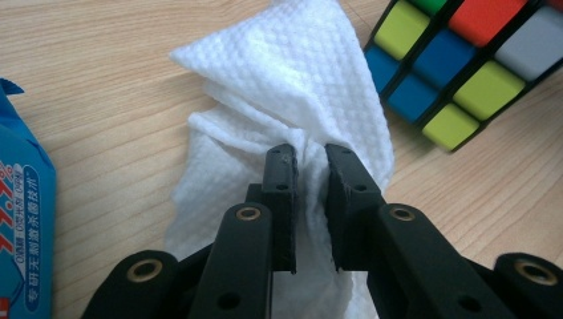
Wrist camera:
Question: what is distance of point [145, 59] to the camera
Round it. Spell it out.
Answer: thirteen centimetres

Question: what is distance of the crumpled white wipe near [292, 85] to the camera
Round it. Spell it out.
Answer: nine centimetres

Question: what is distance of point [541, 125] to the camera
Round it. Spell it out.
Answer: sixteen centimetres

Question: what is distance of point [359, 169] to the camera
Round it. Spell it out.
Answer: eight centimetres

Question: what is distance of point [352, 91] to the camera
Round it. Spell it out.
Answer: nine centimetres

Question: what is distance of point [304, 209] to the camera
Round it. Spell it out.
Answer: nine centimetres

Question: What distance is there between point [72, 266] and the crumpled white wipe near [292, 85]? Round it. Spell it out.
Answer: nine centimetres

